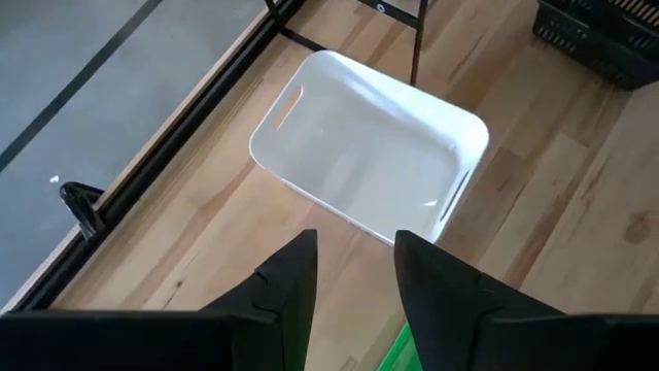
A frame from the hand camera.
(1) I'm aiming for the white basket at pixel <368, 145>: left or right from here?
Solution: Right.
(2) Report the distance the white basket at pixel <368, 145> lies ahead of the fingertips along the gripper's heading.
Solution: 29.0 centimeters.
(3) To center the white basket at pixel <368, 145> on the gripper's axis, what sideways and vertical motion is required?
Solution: Right: 3.1 centimeters, down: 3.2 centimeters.
